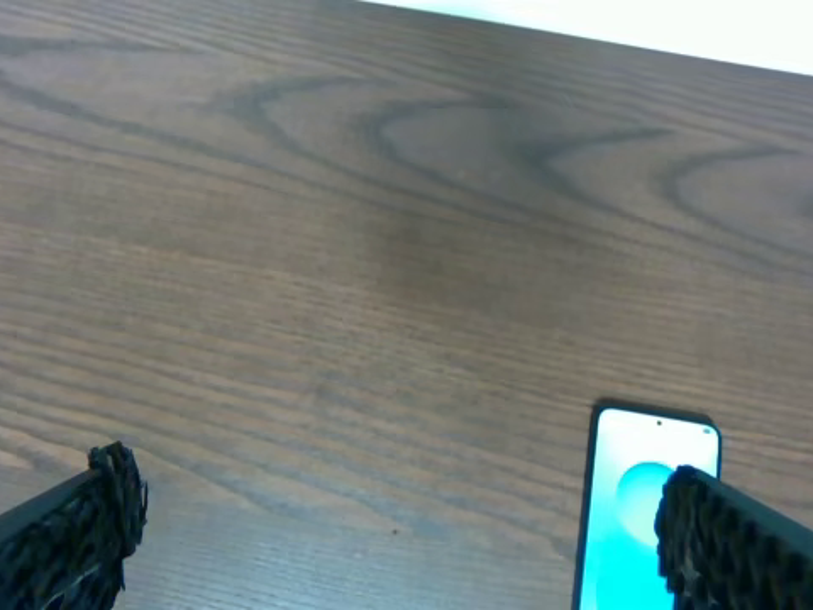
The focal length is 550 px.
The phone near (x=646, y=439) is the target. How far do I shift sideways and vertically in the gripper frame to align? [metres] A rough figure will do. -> right 0.14 metres / down 0.14 metres
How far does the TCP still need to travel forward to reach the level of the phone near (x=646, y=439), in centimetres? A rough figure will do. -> 18 centimetres
